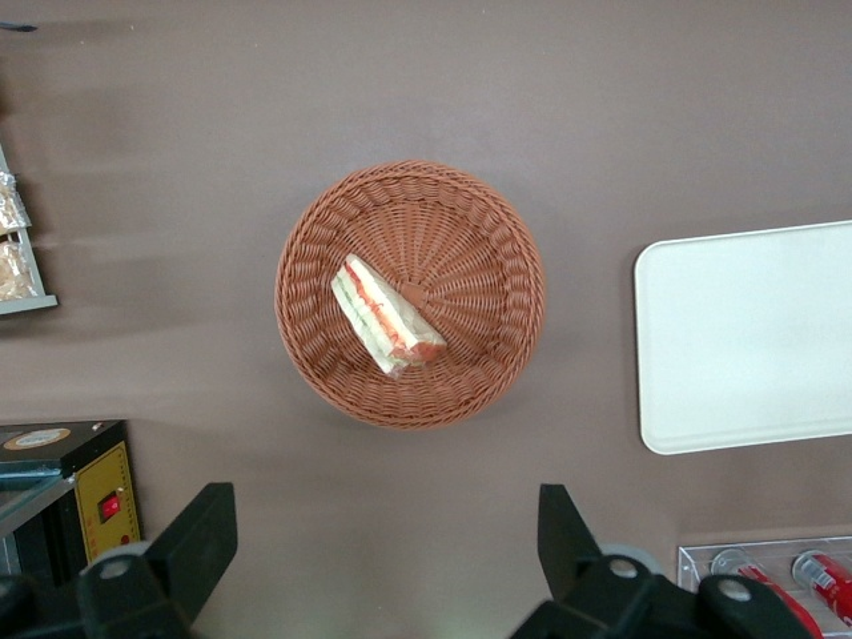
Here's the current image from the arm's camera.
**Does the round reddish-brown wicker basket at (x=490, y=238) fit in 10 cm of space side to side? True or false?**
false

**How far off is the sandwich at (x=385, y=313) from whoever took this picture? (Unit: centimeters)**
Approximately 51.9 cm.

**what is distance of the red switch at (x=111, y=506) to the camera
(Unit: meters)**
0.603 m from the camera.

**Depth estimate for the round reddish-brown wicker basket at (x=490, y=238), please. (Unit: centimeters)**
It's roughly 58.6 cm from the lens.

